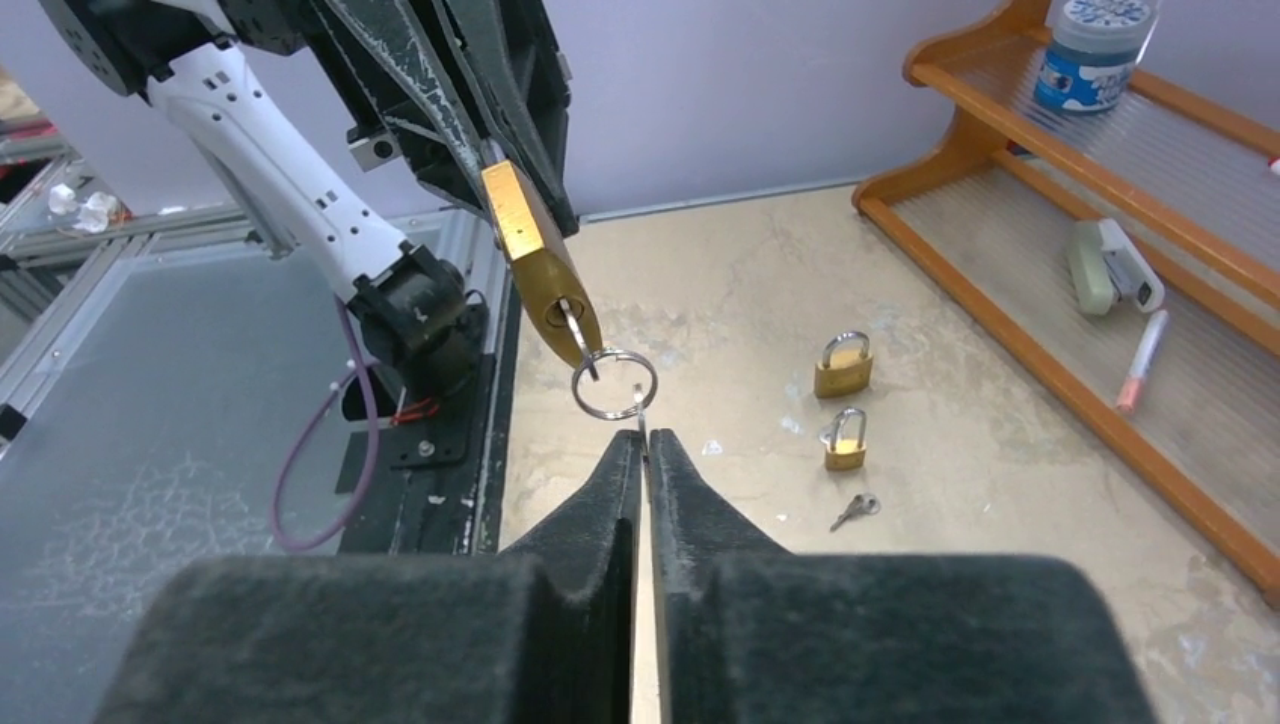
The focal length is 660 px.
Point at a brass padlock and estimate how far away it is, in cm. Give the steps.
Location: (841, 373)
Opposite edges: (815, 365), (871, 365)
Size in the image = 871 − 815 = 56 px
Real size ≈ 4.7 cm
Distance = focal length × real size / size in the image = 660 × 4.7 / 56 = 55.4 cm
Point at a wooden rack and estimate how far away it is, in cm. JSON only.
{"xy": [1166, 157], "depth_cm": 49.1}
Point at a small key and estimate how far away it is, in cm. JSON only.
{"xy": [864, 506], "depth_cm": 50.1}
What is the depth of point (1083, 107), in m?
0.527
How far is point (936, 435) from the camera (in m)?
0.533
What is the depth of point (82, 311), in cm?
80.9
